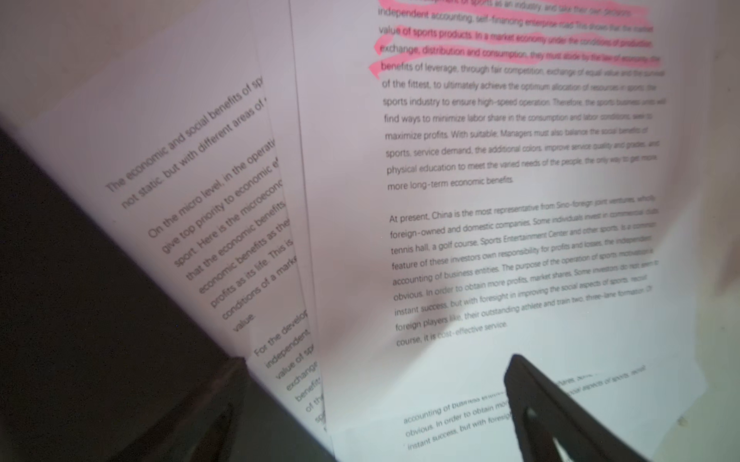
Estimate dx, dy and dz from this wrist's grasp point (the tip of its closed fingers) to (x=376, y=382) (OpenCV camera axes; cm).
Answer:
(0.3, 1.4, 2.1)

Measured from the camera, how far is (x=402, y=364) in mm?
117

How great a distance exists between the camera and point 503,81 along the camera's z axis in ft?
0.369

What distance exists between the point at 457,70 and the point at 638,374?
7.20 inches

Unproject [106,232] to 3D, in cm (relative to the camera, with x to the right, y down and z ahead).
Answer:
(-9.3, 0.2, 9.0)

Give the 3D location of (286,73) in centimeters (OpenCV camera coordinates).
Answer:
(-3.1, -5.4, 9.6)

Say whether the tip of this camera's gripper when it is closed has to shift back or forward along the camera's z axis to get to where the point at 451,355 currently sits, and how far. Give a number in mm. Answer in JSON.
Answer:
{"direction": "forward", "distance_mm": 27}

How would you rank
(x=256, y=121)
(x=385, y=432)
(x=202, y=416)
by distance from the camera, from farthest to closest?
(x=385, y=432)
(x=256, y=121)
(x=202, y=416)

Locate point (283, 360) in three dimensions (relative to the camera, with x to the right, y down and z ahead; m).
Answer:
(-0.036, 0.051, 0.106)

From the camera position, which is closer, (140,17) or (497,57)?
(140,17)

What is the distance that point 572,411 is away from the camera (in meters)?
0.068

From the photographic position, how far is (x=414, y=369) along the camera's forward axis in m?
0.119

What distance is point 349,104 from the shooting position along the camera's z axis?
101 mm

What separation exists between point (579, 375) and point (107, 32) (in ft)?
0.799

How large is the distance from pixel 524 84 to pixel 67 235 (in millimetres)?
184

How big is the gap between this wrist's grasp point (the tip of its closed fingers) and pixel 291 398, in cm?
3.9

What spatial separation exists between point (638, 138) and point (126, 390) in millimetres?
247

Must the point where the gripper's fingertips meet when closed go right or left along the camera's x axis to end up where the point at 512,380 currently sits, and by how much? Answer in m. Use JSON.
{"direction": "right", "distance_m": 0.050}

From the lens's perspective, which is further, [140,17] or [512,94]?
[512,94]

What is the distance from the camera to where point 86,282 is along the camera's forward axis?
0.090 metres

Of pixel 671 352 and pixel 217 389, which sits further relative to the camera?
pixel 671 352

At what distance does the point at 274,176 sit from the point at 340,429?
0.105 meters

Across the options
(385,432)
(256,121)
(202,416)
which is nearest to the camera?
(202,416)

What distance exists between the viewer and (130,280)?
0.305ft

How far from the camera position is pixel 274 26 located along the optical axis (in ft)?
0.308

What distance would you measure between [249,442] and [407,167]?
0.410 feet

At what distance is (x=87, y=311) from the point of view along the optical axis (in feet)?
0.299
